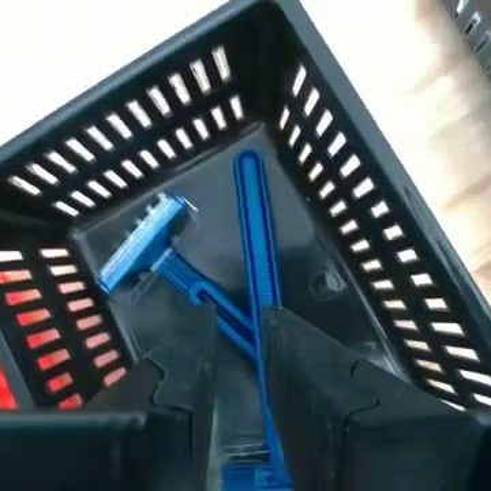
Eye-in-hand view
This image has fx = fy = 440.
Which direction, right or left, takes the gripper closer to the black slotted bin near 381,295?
Right.

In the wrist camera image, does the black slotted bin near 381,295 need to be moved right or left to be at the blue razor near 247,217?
Left.

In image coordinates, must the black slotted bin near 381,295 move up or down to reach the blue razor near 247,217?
Up.

